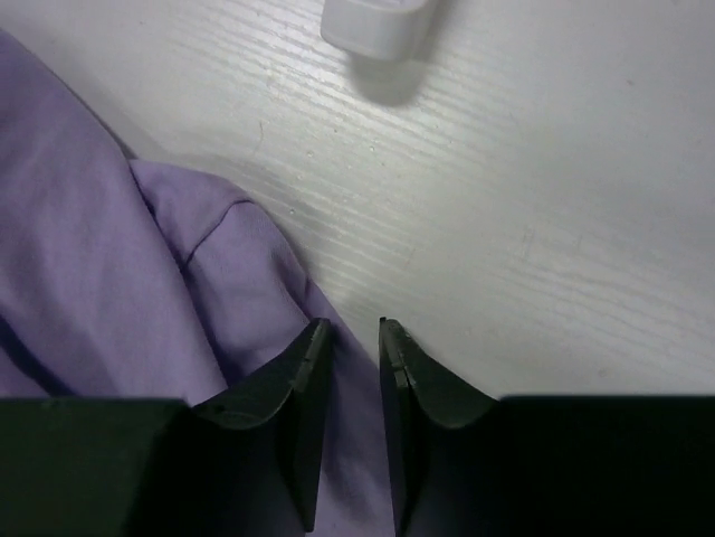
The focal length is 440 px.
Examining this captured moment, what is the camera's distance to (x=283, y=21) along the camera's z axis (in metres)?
0.16

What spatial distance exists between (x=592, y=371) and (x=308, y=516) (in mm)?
108

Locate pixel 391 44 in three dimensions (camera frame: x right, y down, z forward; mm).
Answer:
(11, -63, 123)

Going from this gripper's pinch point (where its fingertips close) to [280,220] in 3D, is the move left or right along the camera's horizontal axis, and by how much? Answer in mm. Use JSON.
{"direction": "left", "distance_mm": 27}

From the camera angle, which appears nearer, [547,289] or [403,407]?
[403,407]

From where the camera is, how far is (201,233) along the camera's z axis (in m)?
0.14

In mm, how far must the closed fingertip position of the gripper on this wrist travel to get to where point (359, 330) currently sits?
9

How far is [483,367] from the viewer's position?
15.0 centimetres

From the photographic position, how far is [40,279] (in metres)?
0.14

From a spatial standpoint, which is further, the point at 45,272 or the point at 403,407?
the point at 45,272

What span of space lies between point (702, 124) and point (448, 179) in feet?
0.26

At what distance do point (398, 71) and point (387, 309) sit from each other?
82 millimetres

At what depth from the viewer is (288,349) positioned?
111mm

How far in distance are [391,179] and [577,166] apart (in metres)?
0.06

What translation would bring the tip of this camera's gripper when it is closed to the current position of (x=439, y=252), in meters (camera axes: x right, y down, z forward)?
(0.029, -0.026, 0.002)

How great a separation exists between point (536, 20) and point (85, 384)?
0.19m

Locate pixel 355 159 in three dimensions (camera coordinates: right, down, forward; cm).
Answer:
(0.1, -3.8, 15.5)

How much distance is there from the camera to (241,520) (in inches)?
1.95

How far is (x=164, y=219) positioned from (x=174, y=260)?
0.047 feet

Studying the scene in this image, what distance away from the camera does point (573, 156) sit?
14.1cm

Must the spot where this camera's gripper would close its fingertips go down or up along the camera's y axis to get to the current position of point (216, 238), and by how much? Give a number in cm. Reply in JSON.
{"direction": "up", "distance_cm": 3.0}

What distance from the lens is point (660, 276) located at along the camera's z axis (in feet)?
0.45

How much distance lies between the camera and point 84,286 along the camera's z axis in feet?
0.47

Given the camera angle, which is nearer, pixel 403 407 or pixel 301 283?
pixel 403 407

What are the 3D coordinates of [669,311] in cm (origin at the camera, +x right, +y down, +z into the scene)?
(10.0, 1.4, 13.8)
